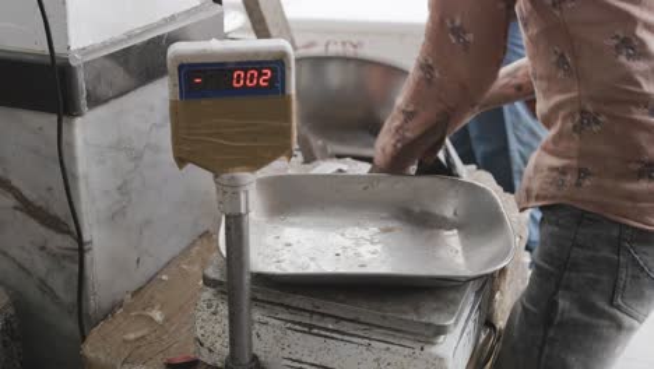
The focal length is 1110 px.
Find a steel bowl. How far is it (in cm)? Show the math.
Position in the image: (344, 105)
Opposite edges: (303, 155), (378, 63)
Size in pixels = √((378 − 303)² + (155 − 63)²) = 119 px
Actual size ≈ 23.5 cm
Distance = focal length × actual size ÷ size in pixels = 1110 × 23.5 ÷ 119 = 219.2 cm
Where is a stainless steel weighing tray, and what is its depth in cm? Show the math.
Position in the image: (375, 228)
Opposite edges: (221, 236), (512, 234)
Size in pixels = √((512 − 221)² + (236 − 234)²) = 291 px
Actual size ≈ 40.1 cm
Distance = focal length × actual size ÷ size in pixels = 1110 × 40.1 ÷ 291 = 153.0 cm
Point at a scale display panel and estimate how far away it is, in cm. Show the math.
Position in the image: (231, 104)
Opposite edges: (221, 174), (241, 41)
Size in pixels = √((241 − 221)² + (174 − 41)²) = 134 px
Actual size ≈ 14.8 cm
Distance = focal length × actual size ÷ size in pixels = 1110 × 14.8 ÷ 134 = 122.6 cm
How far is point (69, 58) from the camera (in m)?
1.428
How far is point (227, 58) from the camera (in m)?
1.207
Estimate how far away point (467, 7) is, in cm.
151.4
